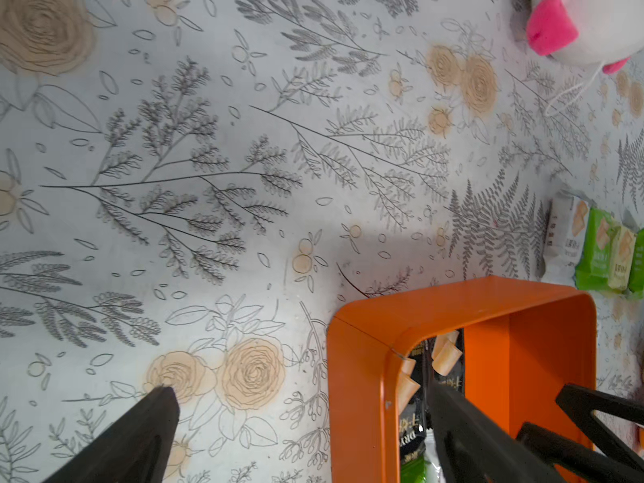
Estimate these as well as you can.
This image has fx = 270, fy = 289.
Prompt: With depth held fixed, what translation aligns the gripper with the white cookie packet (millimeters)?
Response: Right 251 mm and up 0 mm.

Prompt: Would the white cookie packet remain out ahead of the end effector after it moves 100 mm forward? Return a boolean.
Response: True

